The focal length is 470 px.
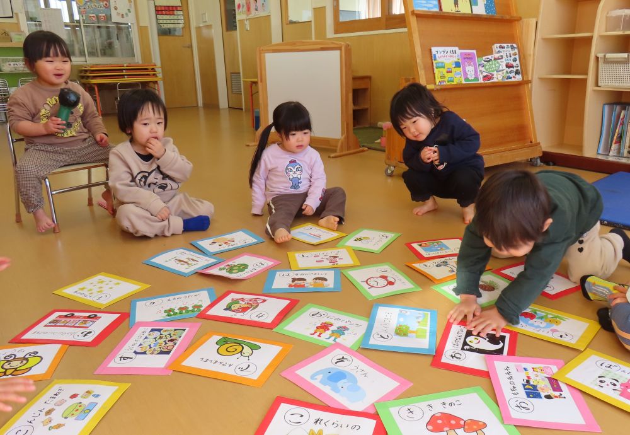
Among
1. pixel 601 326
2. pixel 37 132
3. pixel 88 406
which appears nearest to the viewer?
pixel 88 406

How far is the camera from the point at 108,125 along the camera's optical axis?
234 inches

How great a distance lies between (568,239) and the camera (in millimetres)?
1200

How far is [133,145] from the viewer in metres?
2.09

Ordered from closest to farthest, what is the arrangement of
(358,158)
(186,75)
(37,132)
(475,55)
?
1. (37,132)
2. (475,55)
3. (358,158)
4. (186,75)

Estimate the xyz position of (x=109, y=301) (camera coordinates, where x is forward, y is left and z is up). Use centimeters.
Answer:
(149, 65, -27)

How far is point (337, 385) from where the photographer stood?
3.44 feet

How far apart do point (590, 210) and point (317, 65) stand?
111 inches

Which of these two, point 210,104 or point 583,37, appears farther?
point 210,104

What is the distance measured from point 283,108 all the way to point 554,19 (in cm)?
204

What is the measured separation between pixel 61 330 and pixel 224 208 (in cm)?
121

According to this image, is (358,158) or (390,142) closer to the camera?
(390,142)

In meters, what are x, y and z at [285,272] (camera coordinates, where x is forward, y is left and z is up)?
(1.66, 0.11, -0.19)

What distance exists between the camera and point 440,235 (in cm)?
200

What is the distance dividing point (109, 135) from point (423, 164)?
4059 millimetres

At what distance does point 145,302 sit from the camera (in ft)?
4.80

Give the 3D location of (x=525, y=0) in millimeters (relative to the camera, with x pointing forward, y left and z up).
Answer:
(3176, -1415, 1462)

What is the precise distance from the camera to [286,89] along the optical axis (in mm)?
4027

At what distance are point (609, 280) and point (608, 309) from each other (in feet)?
0.99

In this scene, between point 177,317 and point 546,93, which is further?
point 546,93

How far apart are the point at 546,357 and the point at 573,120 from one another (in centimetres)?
272

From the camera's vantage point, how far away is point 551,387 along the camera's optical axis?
1023mm

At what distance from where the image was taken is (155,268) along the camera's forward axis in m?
1.75
